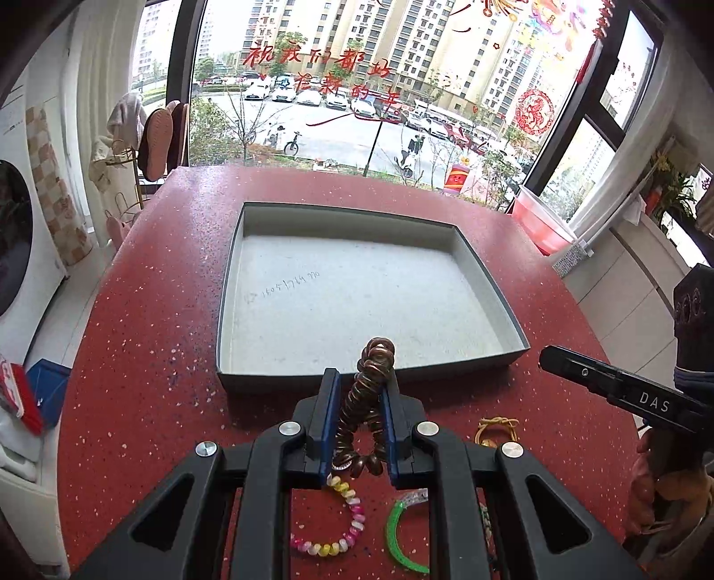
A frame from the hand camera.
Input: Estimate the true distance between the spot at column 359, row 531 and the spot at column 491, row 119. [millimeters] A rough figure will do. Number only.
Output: 1400
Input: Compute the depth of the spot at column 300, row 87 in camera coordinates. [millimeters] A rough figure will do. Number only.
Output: 795
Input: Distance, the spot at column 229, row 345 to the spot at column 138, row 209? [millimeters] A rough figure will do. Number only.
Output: 1163
